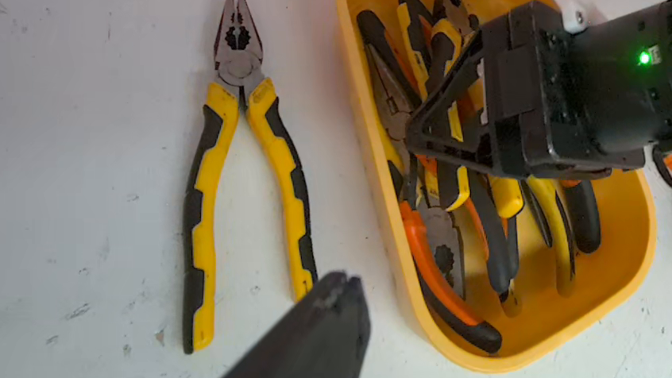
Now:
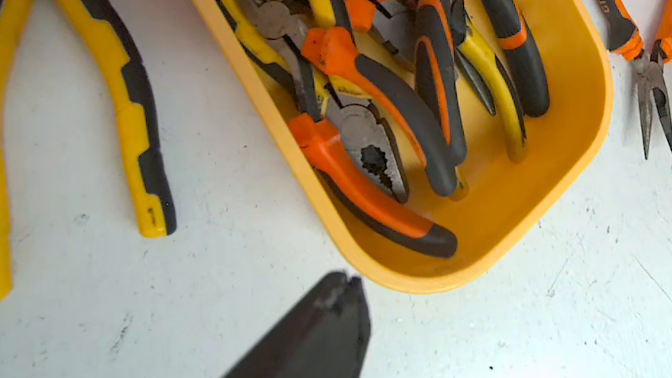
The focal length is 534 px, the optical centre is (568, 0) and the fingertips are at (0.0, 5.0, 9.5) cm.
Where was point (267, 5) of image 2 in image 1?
[398, 114]
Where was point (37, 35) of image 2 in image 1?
[237, 149]
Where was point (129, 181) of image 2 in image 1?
[289, 260]
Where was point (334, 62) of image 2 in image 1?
[432, 165]
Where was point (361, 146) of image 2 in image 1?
[437, 244]
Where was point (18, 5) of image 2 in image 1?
[230, 127]
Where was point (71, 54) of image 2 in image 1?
[257, 163]
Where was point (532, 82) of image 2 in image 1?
[586, 216]
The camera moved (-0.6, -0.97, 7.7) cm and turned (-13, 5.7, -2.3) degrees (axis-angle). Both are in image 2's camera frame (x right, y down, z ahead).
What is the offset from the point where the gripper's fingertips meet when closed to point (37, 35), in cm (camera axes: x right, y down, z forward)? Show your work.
Same point in image 1: (237, 149)
Lens distortion: small
With the camera's turn undone = (237, 149) rotated by (13, -5.7, 2.3) degrees = (168, 15)
Parallax in x = 168 - 37 = 131 px
Pixels from centre = 168 - 568 = -400 px
Depth = (focal length * move right - pixels from centre * move ahead) / parallax = (534 * (-0.6) - (-400) * 7.7) / 131 = (-320.4 - (-3080)) / 131 = 2759.6 / 131 = 21.1 cm
Right of the camera = (x - centre x) * depth / focal length = (37 - 568) * 21.1 / 534 = -21.0 cm
Down from the camera = (y - centre y) * depth / focal length = (35 - 0) * 21.1 / 534 = 1.4 cm
From the fingertips = (right, down, depth) - fingertips = (-21.0, 1.4, 21.1) - (0.0, 5.0, 9.5) = (-21.0, -3.6, 11.6) cm
Between the fingers? no
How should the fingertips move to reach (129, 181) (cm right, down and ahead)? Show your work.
Same point in image 1: (289, 260)
Lens distortion: small
With the camera's turn undone = (289, 260) rotated by (13, -5.7, 2.3) degrees = (235, 121)
Parallax in x = 235 - 129 = 106 px
Pixels from centre = 235 - 568 = -333 px
Depth = (focal length * move right - pixels from centre * move ahead) / parallax = (534 * (-0.6) - (-333) * 7.7) / 106 = (-320.4 - (-2564.1)) / 106 = 2243.7 / 106 = 21.2 cm
Right of the camera ~ -17.5 cm
Down from the camera ~ 6.7 cm
From the fingertips = (right, down, depth) - fingertips = (-17.5, 6.7, 21.2) - (0.0, 5.0, 9.5) = (-17.5, 1.7, 11.7) cm
Between the fingers? no
